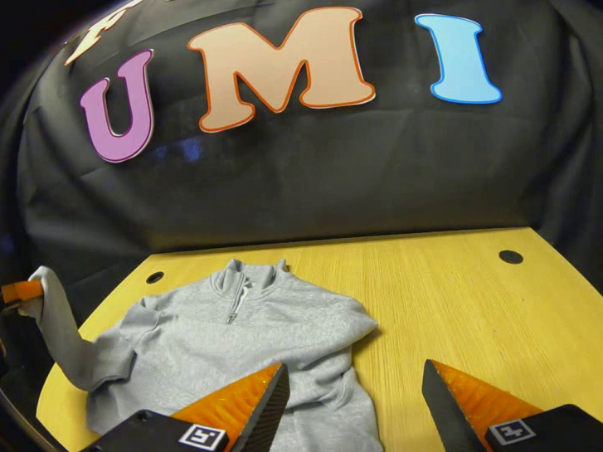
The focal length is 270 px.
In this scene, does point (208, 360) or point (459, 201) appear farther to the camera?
point (459, 201)

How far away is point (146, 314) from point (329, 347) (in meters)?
0.36

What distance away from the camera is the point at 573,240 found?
479mm

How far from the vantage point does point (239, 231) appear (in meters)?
0.67

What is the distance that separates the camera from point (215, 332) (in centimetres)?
39.4

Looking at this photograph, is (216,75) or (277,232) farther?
(277,232)

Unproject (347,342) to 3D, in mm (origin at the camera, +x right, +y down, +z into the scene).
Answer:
(53, 160, 293)

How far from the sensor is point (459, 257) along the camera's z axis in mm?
463

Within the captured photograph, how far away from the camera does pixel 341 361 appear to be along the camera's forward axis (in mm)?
274

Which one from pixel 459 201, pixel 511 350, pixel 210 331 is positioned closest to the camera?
pixel 511 350

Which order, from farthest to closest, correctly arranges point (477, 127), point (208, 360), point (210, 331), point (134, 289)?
point (134, 289), point (477, 127), point (210, 331), point (208, 360)

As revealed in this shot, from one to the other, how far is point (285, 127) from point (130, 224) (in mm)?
538

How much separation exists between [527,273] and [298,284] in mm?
439

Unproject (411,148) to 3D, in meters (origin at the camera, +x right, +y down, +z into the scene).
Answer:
(0.223, -0.194, 0.509)

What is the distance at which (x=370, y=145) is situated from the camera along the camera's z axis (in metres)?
0.53

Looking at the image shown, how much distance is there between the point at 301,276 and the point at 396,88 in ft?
1.60

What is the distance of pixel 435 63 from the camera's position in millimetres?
425

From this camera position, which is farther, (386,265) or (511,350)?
(386,265)

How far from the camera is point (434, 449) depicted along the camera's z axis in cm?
14.8

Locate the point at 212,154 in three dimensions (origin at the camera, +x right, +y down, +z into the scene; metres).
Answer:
(-0.212, -0.191, 0.583)

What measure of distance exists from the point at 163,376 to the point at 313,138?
563mm

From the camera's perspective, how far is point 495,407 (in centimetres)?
6.0

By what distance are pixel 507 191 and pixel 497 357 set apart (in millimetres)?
461
